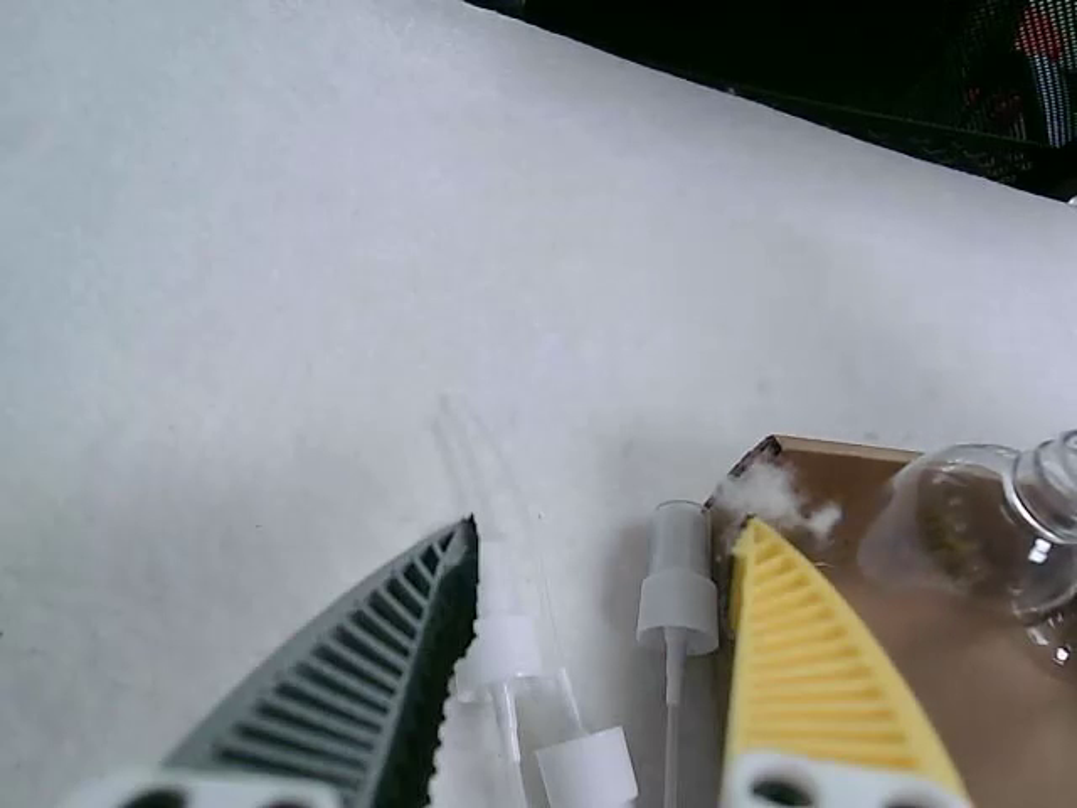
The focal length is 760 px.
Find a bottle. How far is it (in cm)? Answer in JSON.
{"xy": [973, 522], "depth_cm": 16.2}
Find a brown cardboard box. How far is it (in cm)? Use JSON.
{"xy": [1000, 707], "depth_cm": 22.8}
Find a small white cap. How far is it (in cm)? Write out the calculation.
Location: (679, 598)
Edges: (647, 578), (710, 578)
Size in pixels = 710 - 647 = 63 px
True size: about 1.7 cm
Distance from the camera = focal length * true size / size in pixels = 760 * 1.7 / 63 = 20.5 cm
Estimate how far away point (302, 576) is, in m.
0.204
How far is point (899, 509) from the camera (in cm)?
17.5
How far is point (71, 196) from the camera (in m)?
0.257
